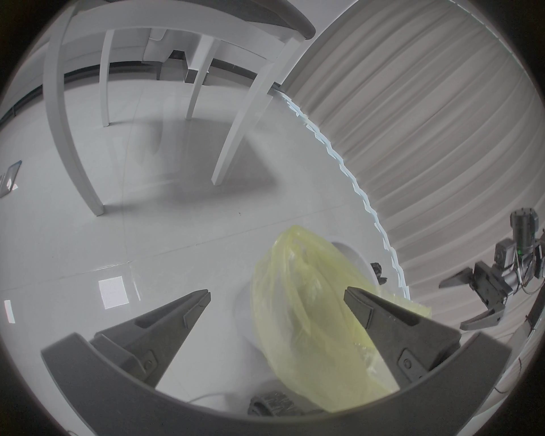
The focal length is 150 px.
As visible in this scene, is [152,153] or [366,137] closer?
[152,153]

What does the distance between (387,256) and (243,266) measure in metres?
1.17

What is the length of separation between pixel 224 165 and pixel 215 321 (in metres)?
0.38

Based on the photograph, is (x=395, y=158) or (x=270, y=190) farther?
(x=395, y=158)

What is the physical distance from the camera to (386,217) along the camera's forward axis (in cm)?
108.1

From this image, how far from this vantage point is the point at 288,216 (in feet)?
1.79

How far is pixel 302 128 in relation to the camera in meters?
1.19

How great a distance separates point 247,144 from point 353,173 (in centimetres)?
106.2

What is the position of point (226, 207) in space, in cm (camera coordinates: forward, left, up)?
(41.7, 13.7, 3.1)

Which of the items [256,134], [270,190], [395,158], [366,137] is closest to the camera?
[270,190]

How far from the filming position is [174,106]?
0.49 metres

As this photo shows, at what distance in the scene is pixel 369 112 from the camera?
0.96 metres

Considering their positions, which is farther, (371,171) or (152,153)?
(371,171)

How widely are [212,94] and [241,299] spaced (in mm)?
1073

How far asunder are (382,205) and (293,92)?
1619 mm

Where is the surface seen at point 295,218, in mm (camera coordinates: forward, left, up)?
(558, -85, -1)

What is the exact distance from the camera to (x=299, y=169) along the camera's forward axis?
765 millimetres

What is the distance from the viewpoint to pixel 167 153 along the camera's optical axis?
383mm

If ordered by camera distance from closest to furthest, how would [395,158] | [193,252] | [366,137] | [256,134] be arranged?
[193,252], [256,134], [395,158], [366,137]

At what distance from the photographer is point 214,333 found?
255 millimetres

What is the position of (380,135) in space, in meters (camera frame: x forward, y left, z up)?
(0.965, -0.895, 0.697)

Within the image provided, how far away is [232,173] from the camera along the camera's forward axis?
49.3cm

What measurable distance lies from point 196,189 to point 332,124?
1438mm
